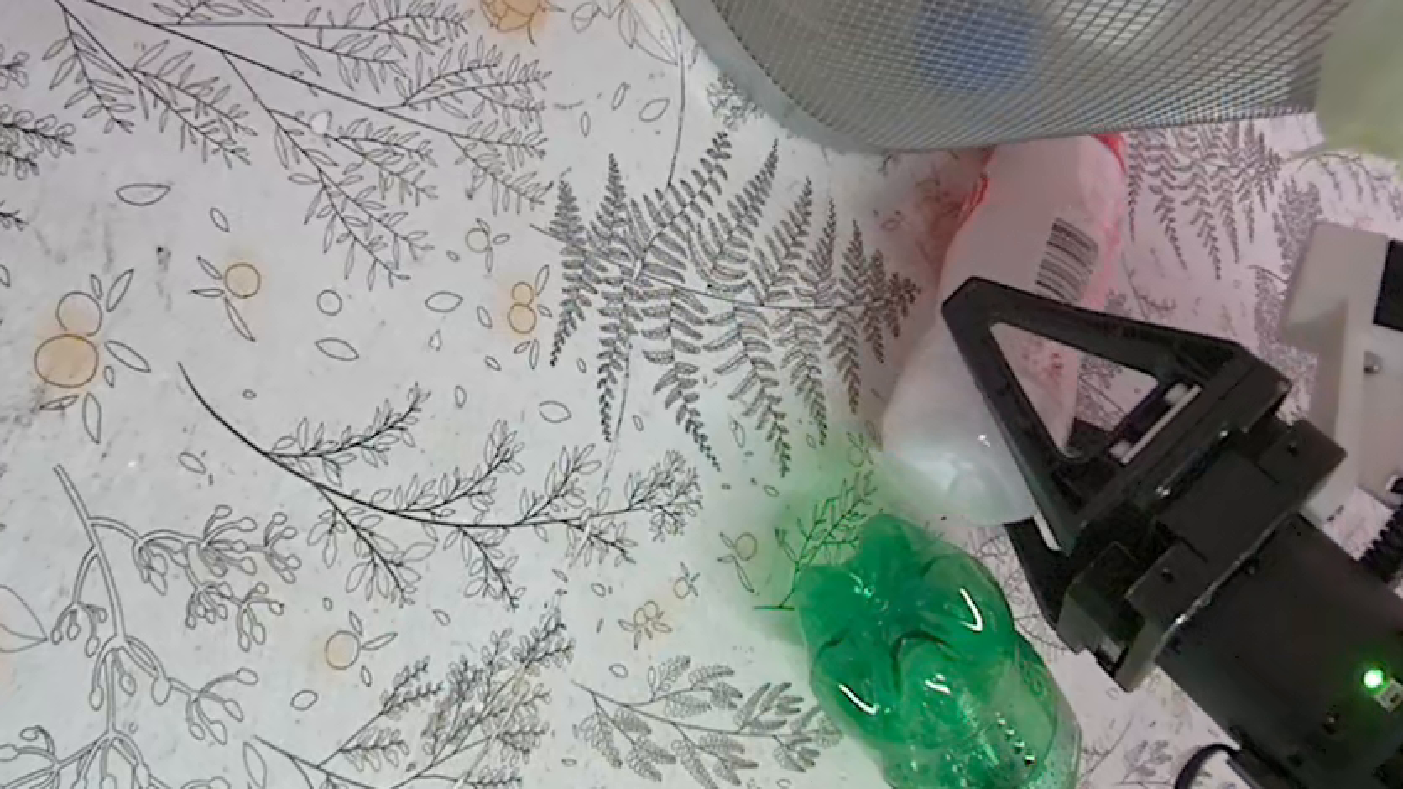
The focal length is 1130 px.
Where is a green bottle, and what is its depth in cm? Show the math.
Pixel: (938, 694)
Edge pixels: (874, 757), (1023, 634)
Size in pixels = sqrt((1023 - 874)^2 + (757 - 634)^2) = 193 px
True size: about 5.5 cm
Distance from the camera = focal length * true size / size in pixels = 1130 * 5.5 / 193 = 32.2 cm
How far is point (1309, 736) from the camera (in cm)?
28.3
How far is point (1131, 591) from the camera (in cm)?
29.4
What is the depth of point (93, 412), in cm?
25.4
